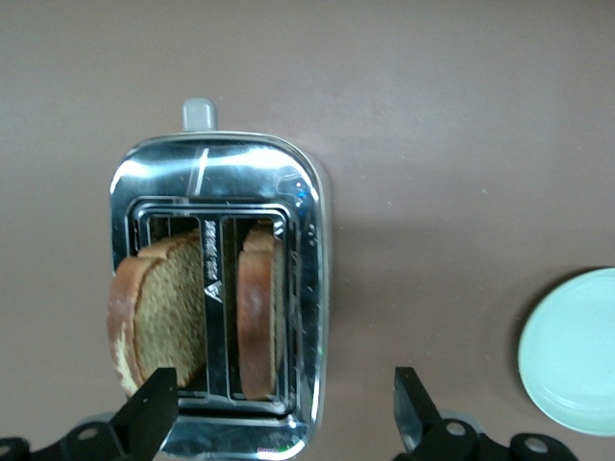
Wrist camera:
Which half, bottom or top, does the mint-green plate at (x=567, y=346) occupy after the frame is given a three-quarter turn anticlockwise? bottom
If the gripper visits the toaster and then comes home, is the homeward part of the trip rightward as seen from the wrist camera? yes
